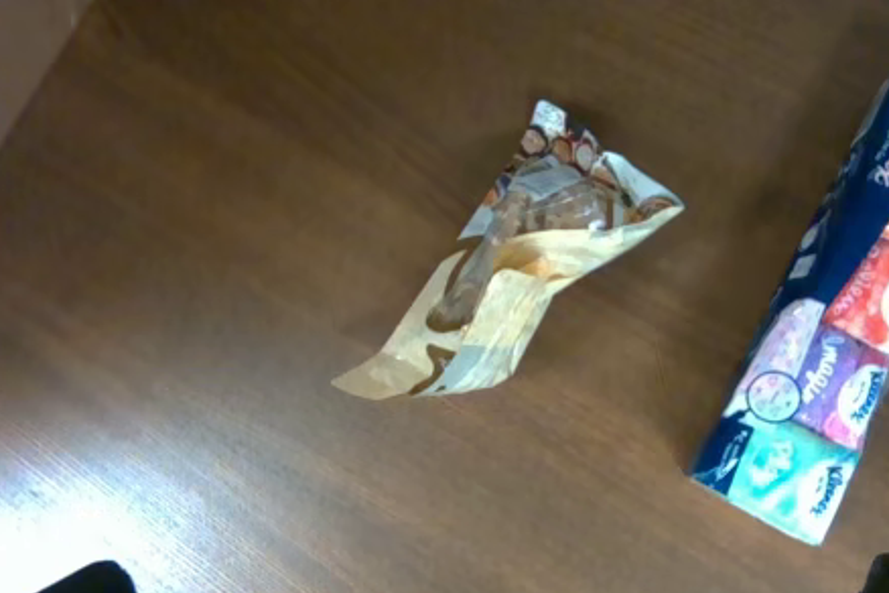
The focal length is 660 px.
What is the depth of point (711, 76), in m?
0.423
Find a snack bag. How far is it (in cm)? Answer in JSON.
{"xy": [573, 208], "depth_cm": 35.9}
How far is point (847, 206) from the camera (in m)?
0.356
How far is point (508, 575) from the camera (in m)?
0.402
